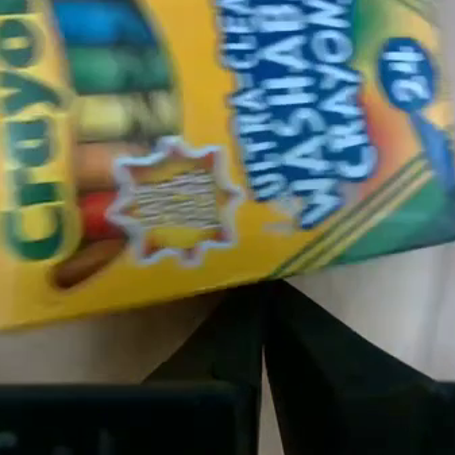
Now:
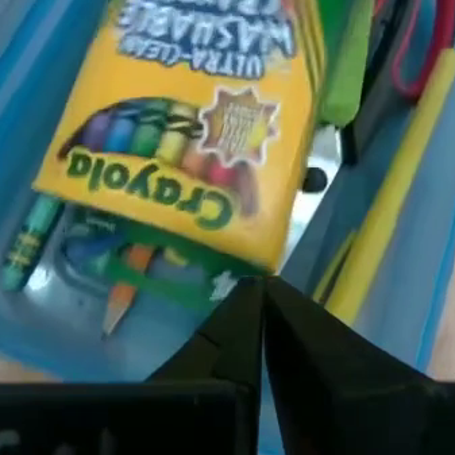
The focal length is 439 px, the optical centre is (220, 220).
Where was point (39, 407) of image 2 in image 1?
on the gripper
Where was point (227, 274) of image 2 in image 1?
out of view
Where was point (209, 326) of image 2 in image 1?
on the gripper
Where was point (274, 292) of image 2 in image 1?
on the gripper
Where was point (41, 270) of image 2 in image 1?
out of view
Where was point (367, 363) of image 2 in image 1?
on the gripper
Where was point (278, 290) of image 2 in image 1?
on the gripper
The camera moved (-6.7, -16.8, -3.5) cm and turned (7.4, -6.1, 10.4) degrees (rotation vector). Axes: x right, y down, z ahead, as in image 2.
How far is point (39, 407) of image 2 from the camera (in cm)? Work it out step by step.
In image 1: it moves with the camera, so can't triangulate
Depth by eye ≈ 3.6 cm
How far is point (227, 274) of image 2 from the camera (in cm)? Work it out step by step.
In image 1: out of view, so can't triangulate
Depth by eye ≈ 12.4 cm
